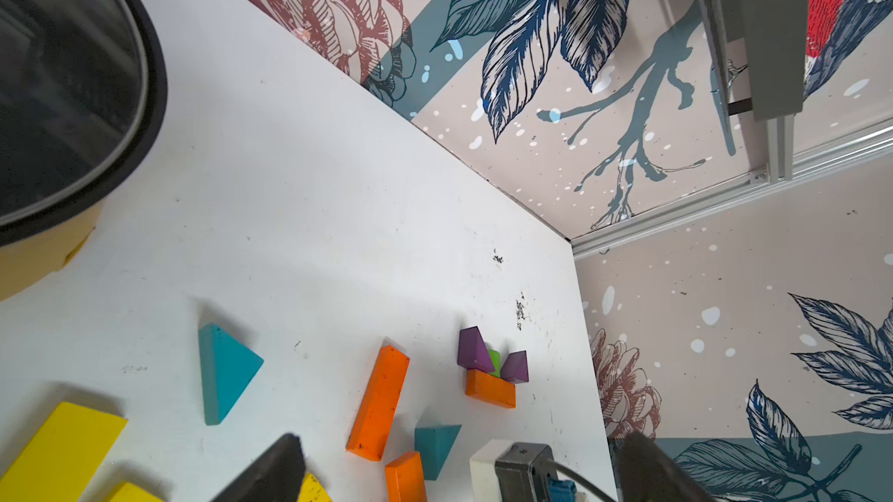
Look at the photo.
Query: Determine if the end effector, advanced 3 in along its pointing direction, would still be short of the teal triangle at (433,439). Format: JSON
Result: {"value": true}
Query: State whether the free orange bar at (375,415) appears left or right of the gripper. Format: JSON
Result: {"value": "left"}
Query: How much do the fingers need to go left or right to get in line with the teal triangle at (433,439)? In inches, please. A rough figure will do. Format: JSON Positive means right.
Result: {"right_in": -1}
